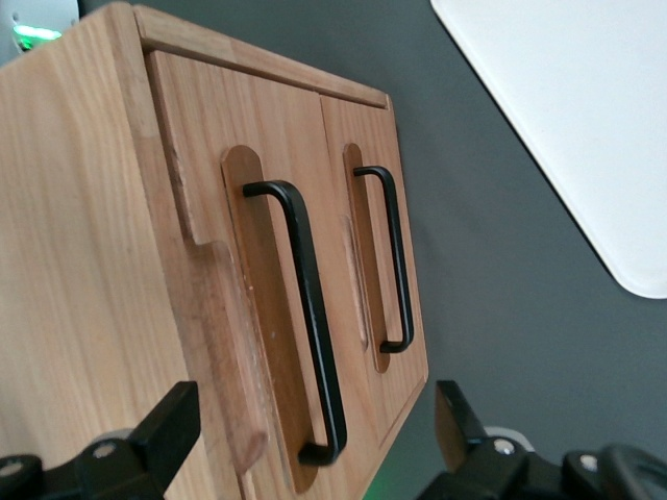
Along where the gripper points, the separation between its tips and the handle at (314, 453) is 76 mm.
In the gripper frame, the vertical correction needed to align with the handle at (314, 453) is 80 mm down.
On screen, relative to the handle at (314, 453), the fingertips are higher.
